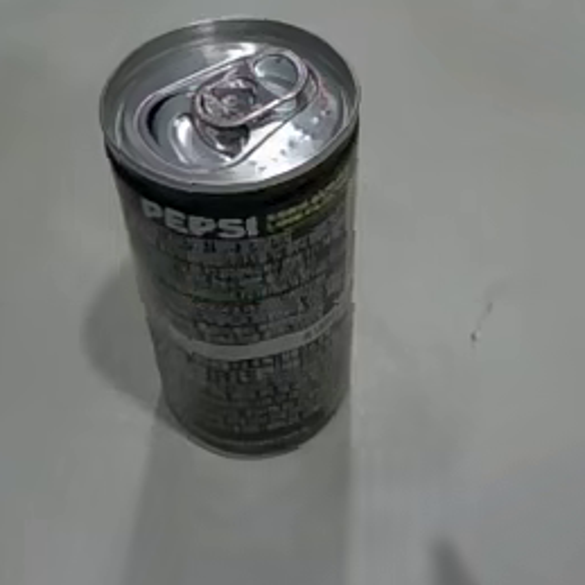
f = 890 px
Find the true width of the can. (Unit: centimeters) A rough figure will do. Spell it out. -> five centimetres
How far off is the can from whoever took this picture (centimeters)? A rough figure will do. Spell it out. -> seventeen centimetres
